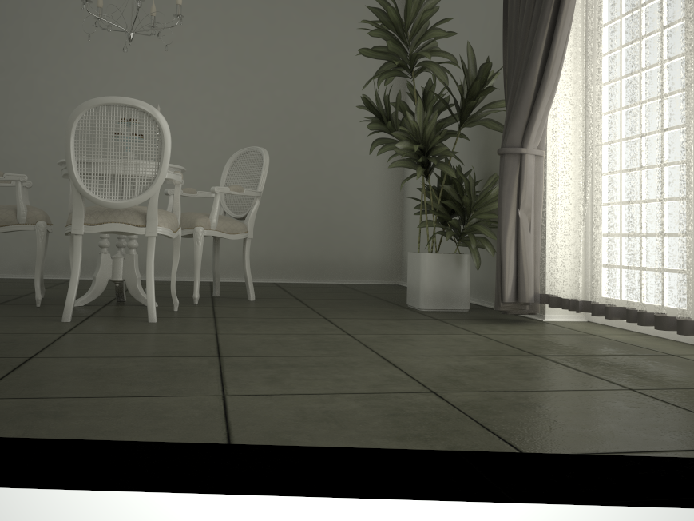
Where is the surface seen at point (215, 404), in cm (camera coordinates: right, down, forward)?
(-33, 36, 181)

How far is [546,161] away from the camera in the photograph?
3908 millimetres

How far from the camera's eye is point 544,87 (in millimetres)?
3537

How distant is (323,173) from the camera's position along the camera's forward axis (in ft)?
22.2

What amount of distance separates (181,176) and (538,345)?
1921 mm

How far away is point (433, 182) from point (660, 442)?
4.56 metres

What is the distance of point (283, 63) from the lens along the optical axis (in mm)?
6665

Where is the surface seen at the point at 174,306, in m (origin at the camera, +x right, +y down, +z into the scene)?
(-0.95, 0.25, 3.93)

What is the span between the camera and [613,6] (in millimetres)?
3160

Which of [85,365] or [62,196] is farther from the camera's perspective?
[62,196]

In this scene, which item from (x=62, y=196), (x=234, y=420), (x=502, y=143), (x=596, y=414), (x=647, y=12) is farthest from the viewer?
(x=62, y=196)

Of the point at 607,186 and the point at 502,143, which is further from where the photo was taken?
the point at 502,143

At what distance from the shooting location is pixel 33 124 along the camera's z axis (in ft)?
20.5

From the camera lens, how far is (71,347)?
2614 millimetres

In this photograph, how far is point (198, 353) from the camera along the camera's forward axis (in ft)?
8.44

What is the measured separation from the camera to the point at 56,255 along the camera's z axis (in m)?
6.33

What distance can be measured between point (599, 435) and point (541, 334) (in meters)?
1.81

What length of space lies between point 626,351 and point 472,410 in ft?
4.45

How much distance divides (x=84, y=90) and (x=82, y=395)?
512 centimetres

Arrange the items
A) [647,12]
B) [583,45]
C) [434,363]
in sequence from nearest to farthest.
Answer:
[434,363] < [647,12] < [583,45]

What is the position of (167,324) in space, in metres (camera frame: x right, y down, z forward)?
(-0.84, 0.30, 3.36)

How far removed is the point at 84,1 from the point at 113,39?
2518mm

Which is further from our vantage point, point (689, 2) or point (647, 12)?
point (647, 12)
